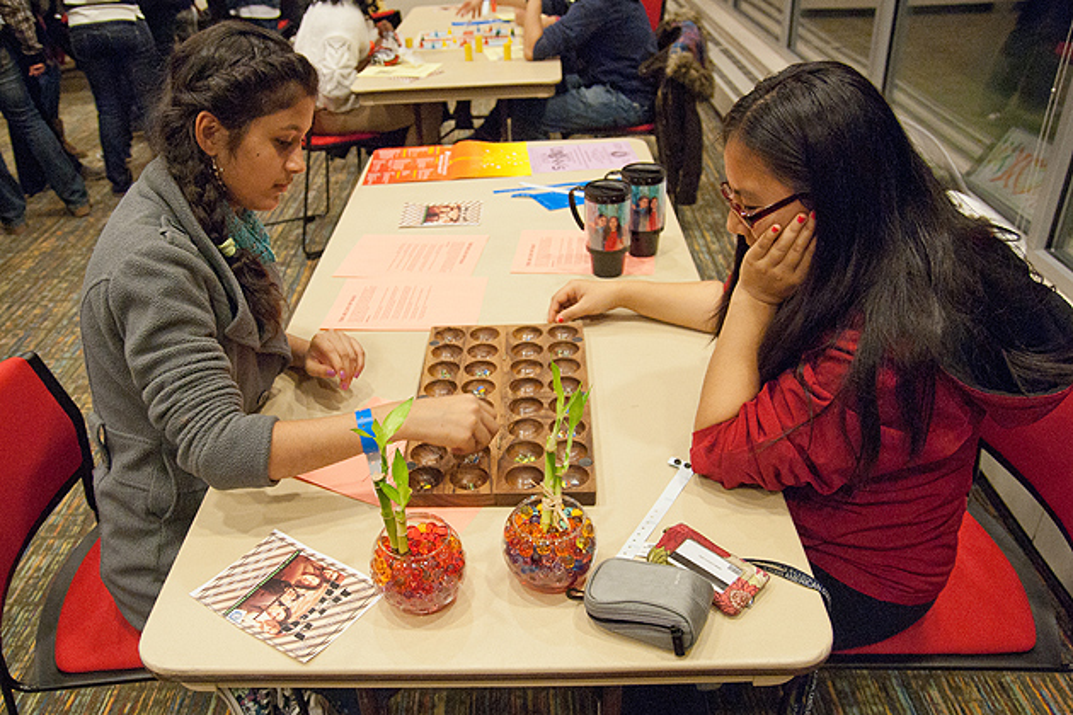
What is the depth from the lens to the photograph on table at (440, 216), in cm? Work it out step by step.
Edges: (400, 216), (480, 213)
Real span across the line of sight ≈ 19.8 cm
Span in pixels = √((480 - 400)² + (216 - 213)²) = 80 px
Focal length ≈ 790 px
Depth = focal length · real span / span in pixels = 790 · 19.8 / 80 = 195.5 cm
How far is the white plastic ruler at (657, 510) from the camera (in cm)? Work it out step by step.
Edges: (684, 460), (631, 558)
Real span across the line of sight ≈ 14.6 cm
Span in pixels = √((684 - 631)² + (558 - 460)²) = 111 px
Depth = focal length · real span / span in pixels = 790 · 14.6 / 111 = 103.9 cm
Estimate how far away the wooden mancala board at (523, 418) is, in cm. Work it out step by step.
Edges: (405, 448), (593, 448)
Real span across the line of sight ≈ 28.3 cm
Span in pixels = 593 - 405 = 188 px
Depth = focal length · real span / span in pixels = 790 · 28.3 / 188 = 118.9 cm
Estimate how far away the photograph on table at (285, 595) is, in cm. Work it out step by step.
Edges: (191, 593), (380, 597)
Real span across the line of sight ≈ 22.4 cm
Span in pixels = √((380 - 191)² + (597 - 593)²) = 189 px
Depth = focal length · real span / span in pixels = 790 · 22.4 / 189 = 93.6 cm
